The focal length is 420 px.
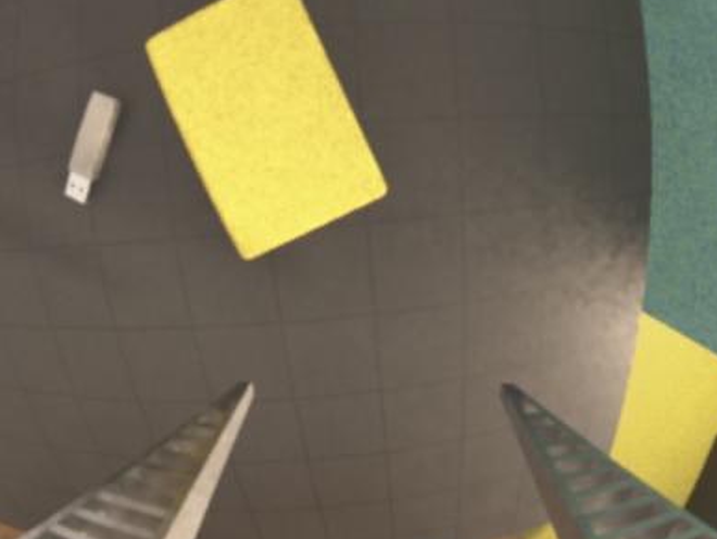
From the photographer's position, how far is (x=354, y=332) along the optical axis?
202 millimetres

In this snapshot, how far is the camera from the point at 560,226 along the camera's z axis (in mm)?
195

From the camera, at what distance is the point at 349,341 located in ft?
0.666

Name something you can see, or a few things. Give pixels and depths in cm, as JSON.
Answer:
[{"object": "sponge", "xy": [264, 115], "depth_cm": 13.1}, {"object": "USB stick", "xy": [91, 145], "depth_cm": 15.7}]

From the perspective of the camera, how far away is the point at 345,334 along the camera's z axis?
0.202 m

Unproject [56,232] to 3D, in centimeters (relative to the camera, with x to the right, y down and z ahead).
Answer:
(-15.3, -1.2, 17.5)

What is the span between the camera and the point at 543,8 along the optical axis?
16.0 centimetres

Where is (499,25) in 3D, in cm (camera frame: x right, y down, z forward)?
(6.5, -11.1, 16.2)

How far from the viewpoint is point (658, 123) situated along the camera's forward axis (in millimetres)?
484

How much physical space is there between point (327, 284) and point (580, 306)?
13.8 cm

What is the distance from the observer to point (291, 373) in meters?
0.206

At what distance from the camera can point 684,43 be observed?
38.5cm
